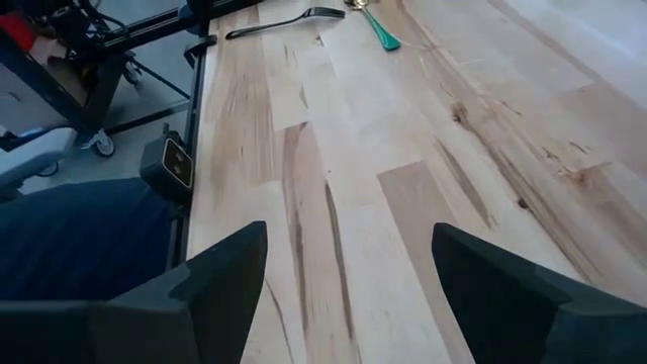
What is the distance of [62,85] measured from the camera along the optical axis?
1491 millimetres

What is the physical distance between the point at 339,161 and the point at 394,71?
146 millimetres

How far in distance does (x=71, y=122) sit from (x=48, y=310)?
194.1 cm

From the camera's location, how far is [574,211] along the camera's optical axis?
23.4 centimetres

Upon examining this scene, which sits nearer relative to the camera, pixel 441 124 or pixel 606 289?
pixel 606 289

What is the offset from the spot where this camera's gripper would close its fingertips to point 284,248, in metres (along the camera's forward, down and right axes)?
(0.166, 0.038, -0.042)

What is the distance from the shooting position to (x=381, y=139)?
0.326m

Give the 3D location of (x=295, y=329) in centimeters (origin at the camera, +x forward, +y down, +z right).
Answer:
(23.3, 10.6, -1.9)

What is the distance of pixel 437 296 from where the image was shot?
22.2cm

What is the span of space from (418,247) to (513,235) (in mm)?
67

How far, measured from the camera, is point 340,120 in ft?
1.170

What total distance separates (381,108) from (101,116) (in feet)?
6.000

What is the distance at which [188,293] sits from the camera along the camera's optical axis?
0.197 ft

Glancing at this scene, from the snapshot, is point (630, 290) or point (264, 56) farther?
point (264, 56)

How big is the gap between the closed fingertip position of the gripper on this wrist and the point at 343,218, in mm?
170

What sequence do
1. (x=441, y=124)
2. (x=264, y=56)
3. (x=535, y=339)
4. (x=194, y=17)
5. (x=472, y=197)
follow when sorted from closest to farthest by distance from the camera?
1. (x=535, y=339)
2. (x=472, y=197)
3. (x=441, y=124)
4. (x=264, y=56)
5. (x=194, y=17)

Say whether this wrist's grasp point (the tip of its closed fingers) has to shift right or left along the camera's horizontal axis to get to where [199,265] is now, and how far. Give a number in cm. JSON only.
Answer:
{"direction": "left", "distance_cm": 3.7}

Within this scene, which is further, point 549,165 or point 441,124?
point 441,124

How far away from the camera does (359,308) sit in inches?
9.06

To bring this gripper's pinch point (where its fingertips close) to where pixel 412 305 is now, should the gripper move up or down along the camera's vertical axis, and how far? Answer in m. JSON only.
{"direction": "down", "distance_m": 0.067}

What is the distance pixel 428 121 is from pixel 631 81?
0.178m

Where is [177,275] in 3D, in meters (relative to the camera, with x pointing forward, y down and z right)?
(0.067, 0.019, -0.029)

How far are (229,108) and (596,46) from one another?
0.411m

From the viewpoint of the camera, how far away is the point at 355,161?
0.316 m

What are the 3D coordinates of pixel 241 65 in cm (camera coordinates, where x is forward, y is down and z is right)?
(48.9, -17.1, -12.1)

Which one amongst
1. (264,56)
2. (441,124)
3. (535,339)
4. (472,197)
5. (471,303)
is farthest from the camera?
(264,56)

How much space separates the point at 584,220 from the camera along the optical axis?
22.8 cm
